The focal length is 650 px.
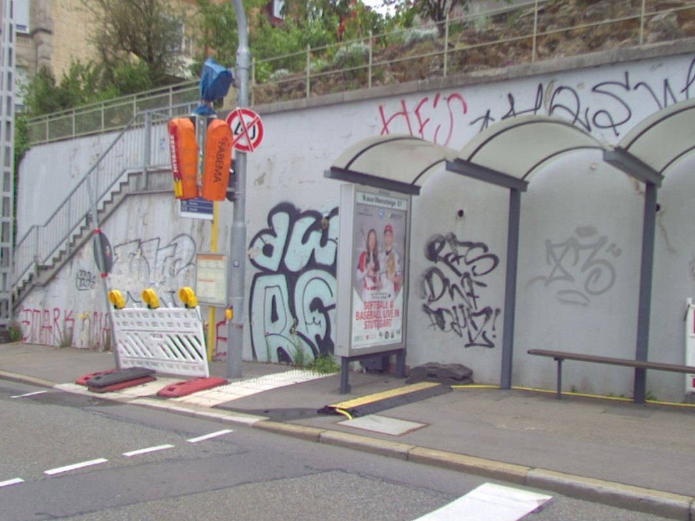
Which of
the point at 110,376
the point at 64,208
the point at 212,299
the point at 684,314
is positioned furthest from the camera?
the point at 64,208

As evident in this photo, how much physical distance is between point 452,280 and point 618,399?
2.48m

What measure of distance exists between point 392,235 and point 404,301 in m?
0.89

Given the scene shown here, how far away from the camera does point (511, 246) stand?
8.29 meters

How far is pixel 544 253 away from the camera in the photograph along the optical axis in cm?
807

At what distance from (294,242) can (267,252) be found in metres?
0.57

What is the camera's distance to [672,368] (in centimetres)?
658

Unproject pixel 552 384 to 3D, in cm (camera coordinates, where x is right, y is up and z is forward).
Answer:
(244, -143, 782)

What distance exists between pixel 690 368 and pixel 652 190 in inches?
72.3

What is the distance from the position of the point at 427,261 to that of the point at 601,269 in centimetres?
227

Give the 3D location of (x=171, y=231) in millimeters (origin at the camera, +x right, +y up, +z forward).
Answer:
(-3350, 530, 12310)

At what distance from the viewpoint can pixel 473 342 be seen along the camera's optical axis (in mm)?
8509

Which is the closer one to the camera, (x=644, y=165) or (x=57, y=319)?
(x=644, y=165)

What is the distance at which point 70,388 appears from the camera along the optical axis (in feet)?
31.1

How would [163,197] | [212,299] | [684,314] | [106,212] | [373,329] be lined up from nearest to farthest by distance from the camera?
1. [684,314]
2. [373,329]
3. [212,299]
4. [163,197]
5. [106,212]

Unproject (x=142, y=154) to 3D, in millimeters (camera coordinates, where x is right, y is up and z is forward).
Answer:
(-4077, 2042, 12883)

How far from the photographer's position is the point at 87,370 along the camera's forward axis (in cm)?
1092

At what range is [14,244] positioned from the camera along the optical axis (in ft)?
64.0

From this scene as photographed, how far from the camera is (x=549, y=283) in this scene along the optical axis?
7.99 meters

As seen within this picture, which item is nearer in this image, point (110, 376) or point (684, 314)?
point (684, 314)

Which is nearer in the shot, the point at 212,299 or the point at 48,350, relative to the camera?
the point at 212,299

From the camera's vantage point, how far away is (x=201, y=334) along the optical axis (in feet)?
28.5

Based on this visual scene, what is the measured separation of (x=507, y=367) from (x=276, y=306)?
155 inches
